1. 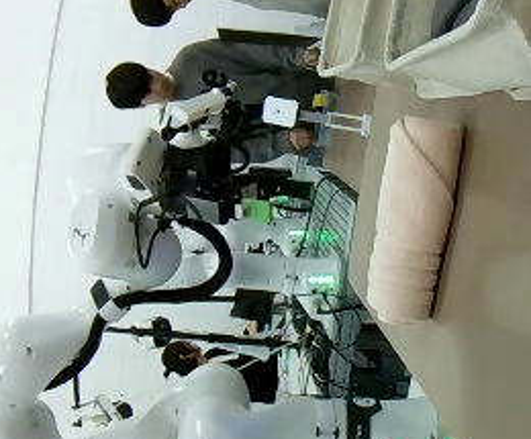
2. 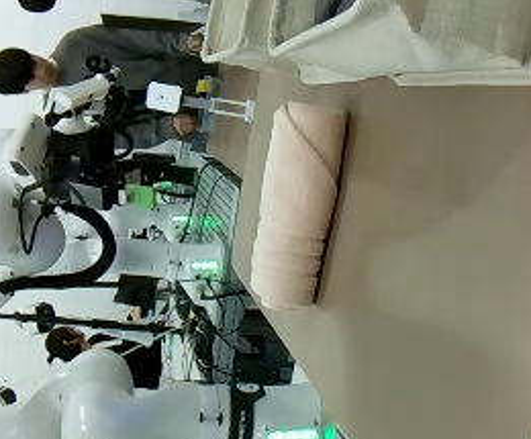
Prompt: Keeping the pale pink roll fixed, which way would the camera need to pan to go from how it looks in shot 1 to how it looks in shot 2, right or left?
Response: right

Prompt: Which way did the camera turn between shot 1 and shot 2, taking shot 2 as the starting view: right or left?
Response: left

